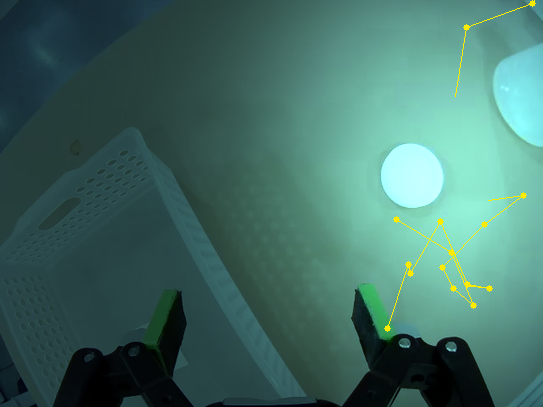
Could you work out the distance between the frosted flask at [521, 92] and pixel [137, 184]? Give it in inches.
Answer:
16.4
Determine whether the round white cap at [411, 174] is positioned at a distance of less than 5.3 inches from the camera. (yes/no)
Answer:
no
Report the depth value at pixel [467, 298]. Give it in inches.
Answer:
9.0
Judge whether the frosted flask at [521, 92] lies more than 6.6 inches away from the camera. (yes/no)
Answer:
yes
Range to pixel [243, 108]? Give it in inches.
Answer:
10.7
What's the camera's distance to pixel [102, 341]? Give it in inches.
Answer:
10.2
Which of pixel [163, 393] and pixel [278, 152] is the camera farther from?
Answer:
pixel [278, 152]
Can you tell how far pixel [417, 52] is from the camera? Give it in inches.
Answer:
10.4
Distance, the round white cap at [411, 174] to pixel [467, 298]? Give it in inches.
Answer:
5.0
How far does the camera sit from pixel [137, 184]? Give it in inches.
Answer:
10.2
